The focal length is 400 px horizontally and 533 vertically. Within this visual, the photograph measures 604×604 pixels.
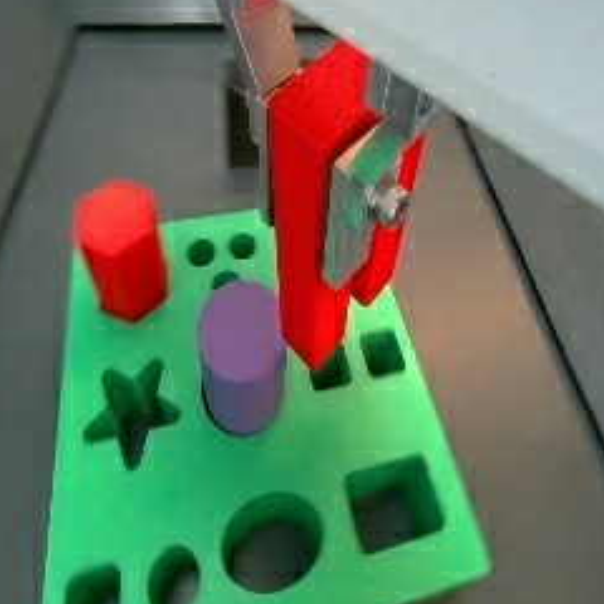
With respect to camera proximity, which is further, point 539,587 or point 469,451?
point 469,451

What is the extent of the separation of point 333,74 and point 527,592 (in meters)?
0.269

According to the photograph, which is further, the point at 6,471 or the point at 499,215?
the point at 499,215

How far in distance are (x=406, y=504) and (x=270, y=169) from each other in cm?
21.0

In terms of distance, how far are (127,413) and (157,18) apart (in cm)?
44.5

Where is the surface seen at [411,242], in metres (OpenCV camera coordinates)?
(0.108, -0.044, 0.393)

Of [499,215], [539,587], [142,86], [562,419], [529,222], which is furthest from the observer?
[142,86]

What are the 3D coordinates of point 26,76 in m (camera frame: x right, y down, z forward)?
(-0.307, -0.188, 0.426)

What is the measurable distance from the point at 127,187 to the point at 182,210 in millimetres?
137

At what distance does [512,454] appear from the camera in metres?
0.299

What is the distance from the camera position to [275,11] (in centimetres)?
12.0

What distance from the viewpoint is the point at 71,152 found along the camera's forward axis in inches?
16.40

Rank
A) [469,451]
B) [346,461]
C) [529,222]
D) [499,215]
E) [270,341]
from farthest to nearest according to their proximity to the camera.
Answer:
[499,215]
[529,222]
[469,451]
[346,461]
[270,341]

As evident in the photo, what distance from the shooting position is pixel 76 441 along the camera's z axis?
225 mm

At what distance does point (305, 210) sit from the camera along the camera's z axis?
131 millimetres

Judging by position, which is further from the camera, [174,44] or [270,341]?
[174,44]

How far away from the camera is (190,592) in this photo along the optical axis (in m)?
0.232

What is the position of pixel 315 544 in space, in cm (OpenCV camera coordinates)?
(0.8, 11.2, 24.0)

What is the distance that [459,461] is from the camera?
29.2cm

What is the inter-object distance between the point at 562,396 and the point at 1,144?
0.541 meters

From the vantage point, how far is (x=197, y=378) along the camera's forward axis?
0.250 meters

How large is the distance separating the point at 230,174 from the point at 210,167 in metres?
0.024

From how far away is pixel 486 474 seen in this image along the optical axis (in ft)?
0.950
